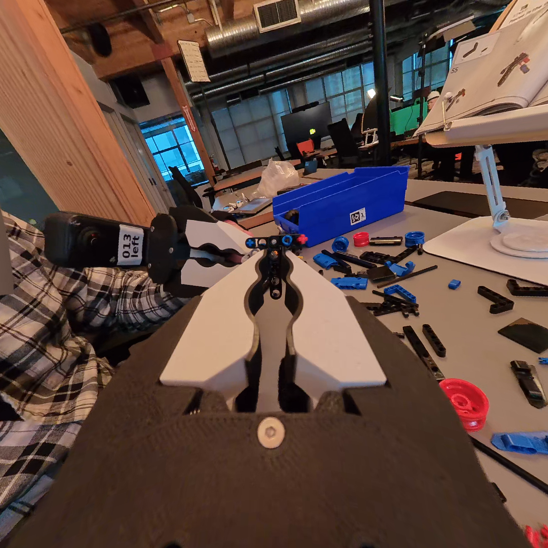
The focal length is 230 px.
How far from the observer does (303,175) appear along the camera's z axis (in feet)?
5.309

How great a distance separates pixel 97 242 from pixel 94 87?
213.74 inches

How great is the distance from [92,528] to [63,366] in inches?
12.95

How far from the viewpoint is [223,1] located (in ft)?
11.631

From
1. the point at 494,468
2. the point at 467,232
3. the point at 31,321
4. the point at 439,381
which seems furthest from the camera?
the point at 467,232

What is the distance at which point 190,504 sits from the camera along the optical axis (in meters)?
0.040

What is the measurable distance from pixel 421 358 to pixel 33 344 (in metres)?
0.404

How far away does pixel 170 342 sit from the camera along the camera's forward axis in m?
0.074

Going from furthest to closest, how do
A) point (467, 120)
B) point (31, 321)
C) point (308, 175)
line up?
1. point (308, 175)
2. point (467, 120)
3. point (31, 321)

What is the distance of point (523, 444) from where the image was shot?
152 mm

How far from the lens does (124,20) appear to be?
3.530m

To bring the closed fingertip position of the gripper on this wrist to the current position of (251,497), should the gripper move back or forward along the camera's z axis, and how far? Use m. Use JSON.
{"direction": "back", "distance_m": 0.112}

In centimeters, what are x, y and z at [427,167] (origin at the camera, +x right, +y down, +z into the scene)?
(188.5, -131.4, 282.5)

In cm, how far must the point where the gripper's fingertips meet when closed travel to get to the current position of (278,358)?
17.6

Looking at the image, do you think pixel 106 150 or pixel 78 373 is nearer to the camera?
pixel 78 373

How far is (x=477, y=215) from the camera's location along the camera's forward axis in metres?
0.450

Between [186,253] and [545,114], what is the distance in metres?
0.377

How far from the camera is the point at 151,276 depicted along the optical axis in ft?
0.789

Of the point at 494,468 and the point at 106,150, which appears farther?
the point at 106,150

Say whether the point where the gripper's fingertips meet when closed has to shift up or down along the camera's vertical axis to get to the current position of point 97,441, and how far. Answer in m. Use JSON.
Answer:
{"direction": "down", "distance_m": 0.052}

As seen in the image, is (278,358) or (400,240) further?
(400,240)

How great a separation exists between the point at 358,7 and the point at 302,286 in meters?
6.011

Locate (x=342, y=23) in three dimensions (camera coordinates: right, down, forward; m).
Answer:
(1.390, -5.094, 4.676)

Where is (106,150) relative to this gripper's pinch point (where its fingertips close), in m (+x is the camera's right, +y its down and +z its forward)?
(-0.456, -0.319, 0.471)

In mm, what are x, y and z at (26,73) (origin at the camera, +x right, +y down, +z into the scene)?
(-545, -441, 506)

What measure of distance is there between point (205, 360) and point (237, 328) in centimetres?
1.5

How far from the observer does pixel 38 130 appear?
1.797ft
